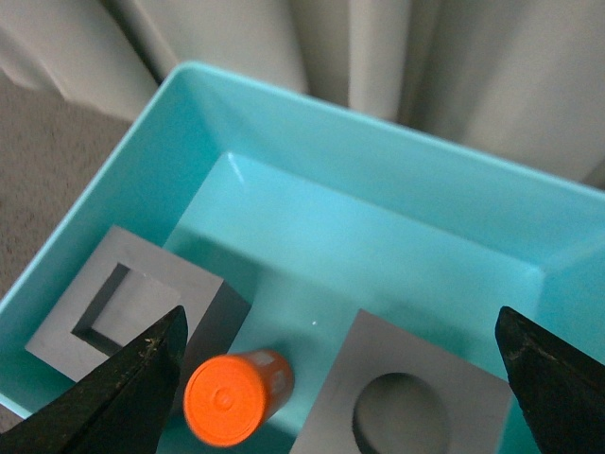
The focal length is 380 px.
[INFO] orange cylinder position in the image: (226, 402)
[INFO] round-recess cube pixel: (378, 356)
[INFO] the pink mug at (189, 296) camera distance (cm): not in view
